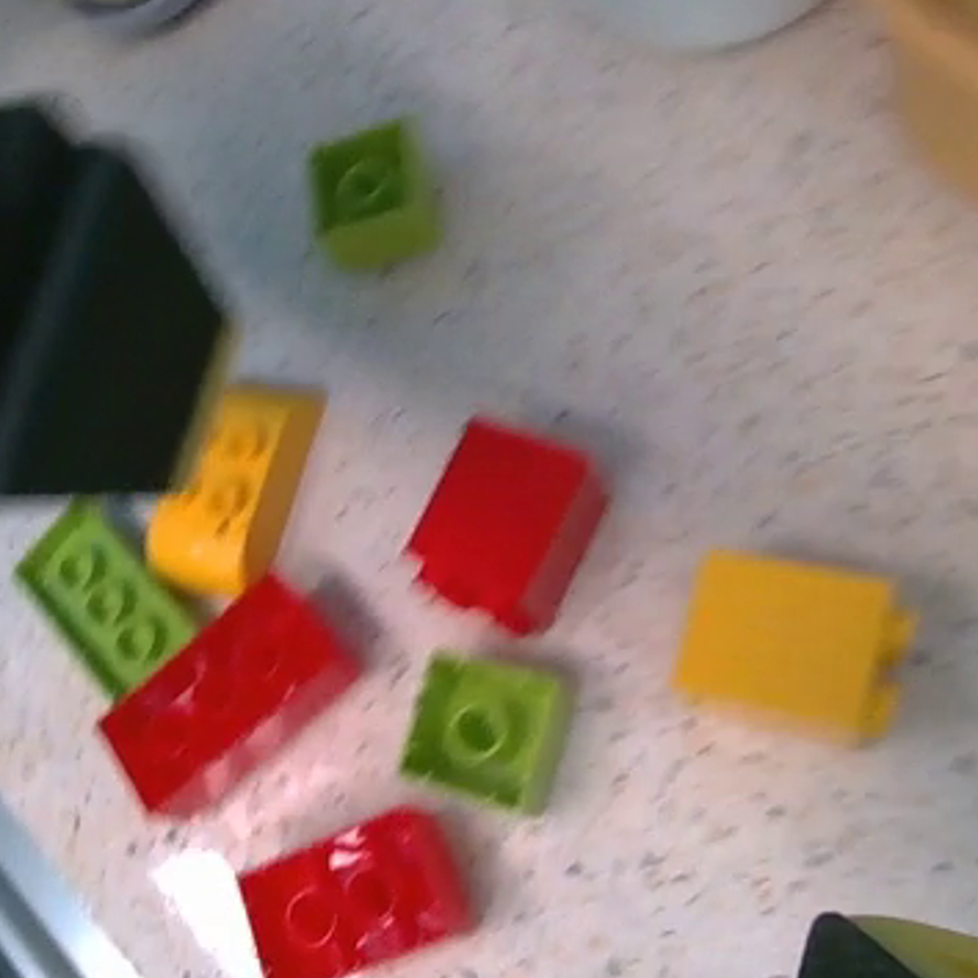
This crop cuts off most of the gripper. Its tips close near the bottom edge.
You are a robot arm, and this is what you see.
measured fingertip distance to the green brick at pixel (487, 727) (cm): 16.2
